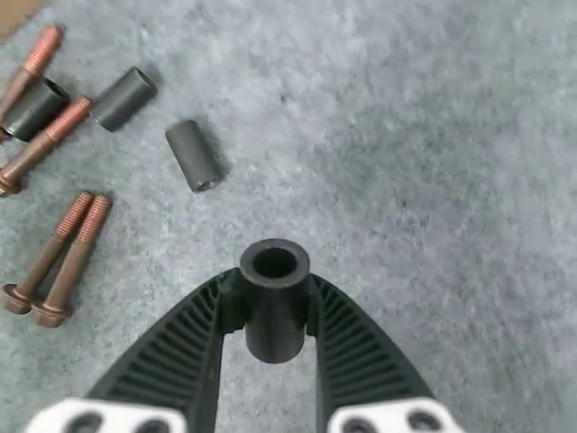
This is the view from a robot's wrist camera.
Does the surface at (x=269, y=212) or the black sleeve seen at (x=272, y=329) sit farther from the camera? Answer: the surface at (x=269, y=212)
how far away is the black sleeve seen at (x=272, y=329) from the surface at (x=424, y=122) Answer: about 13.6 centimetres
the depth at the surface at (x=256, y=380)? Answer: about 20.9 centimetres
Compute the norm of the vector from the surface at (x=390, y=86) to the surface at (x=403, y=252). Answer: about 8.4 centimetres
